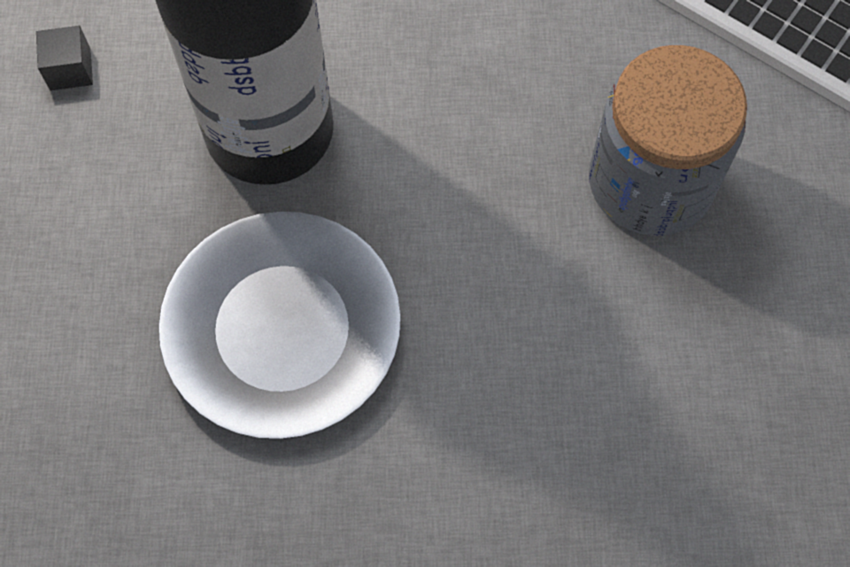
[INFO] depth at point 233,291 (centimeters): 79.5
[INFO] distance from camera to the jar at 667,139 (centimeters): 71.9
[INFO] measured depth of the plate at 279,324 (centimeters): 78.7
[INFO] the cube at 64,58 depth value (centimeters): 83.0
